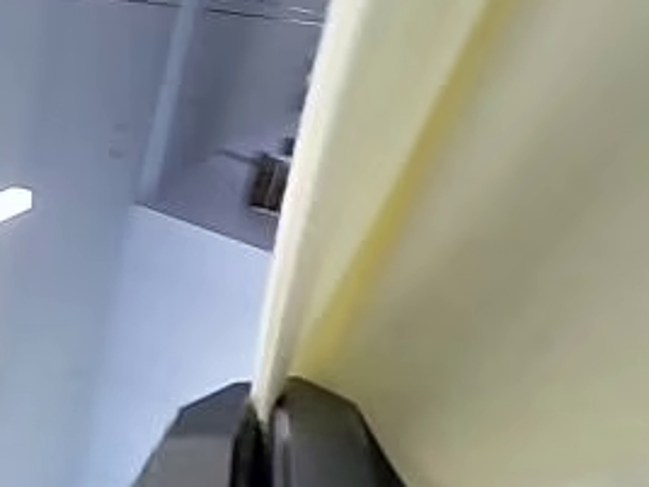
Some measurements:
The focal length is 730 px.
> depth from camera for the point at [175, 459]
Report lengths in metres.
~0.071 m
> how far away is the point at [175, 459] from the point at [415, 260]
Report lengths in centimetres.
~3.6 cm
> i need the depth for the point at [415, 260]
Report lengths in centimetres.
~8.7 cm
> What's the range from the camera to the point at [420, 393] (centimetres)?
~9.0 cm
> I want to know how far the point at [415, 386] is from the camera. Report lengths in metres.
~0.089 m
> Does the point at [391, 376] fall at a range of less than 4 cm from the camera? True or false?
False
